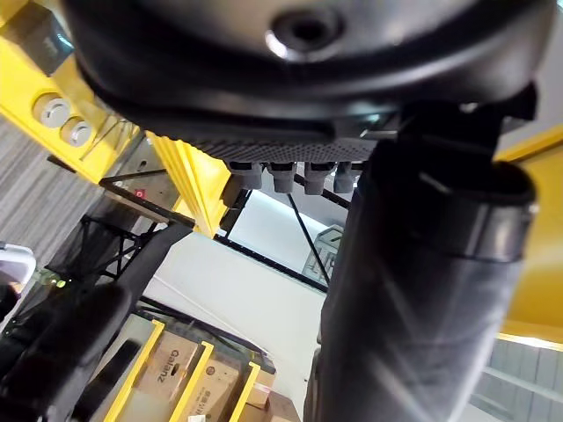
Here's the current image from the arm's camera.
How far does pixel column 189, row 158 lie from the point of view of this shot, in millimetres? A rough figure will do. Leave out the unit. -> 355
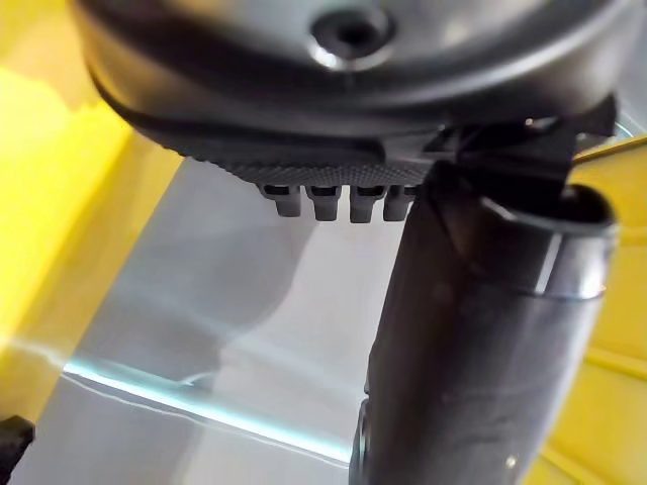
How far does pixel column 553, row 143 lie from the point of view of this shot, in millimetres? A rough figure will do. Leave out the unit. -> 50
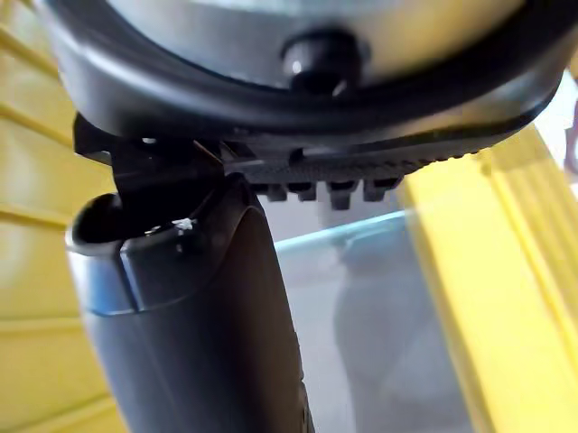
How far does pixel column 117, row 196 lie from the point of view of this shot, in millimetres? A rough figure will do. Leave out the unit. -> 73
